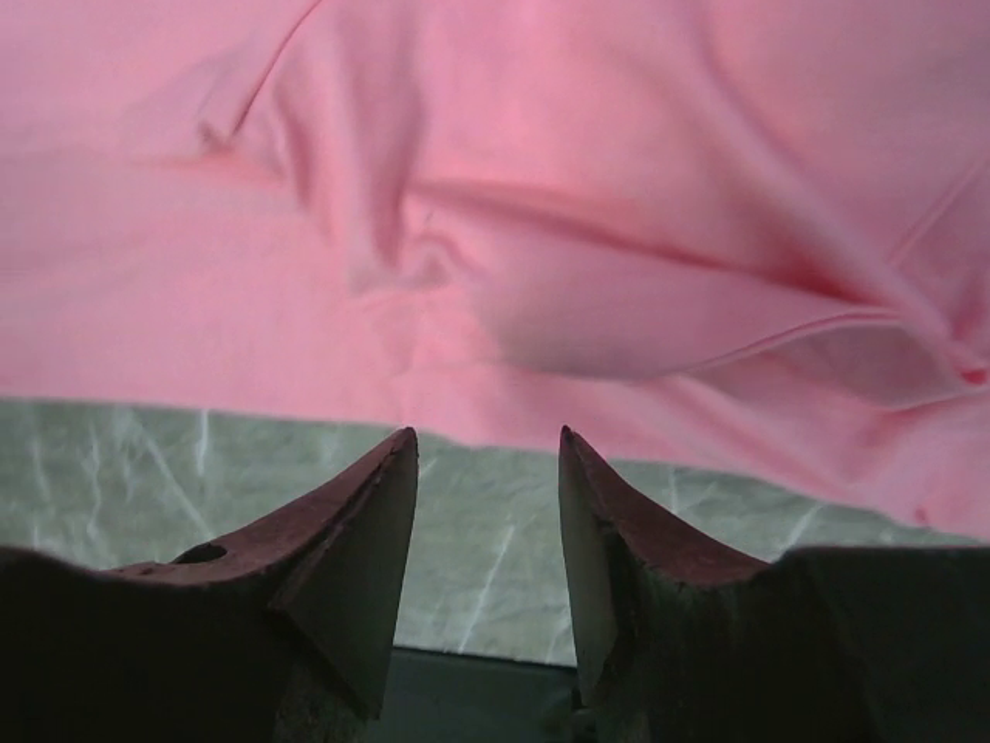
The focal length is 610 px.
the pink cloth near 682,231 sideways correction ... 5.1 centimeters to the right
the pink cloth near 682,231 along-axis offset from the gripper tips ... 4.8 centimeters
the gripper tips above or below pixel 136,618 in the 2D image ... above
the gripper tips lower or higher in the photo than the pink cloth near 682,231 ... lower
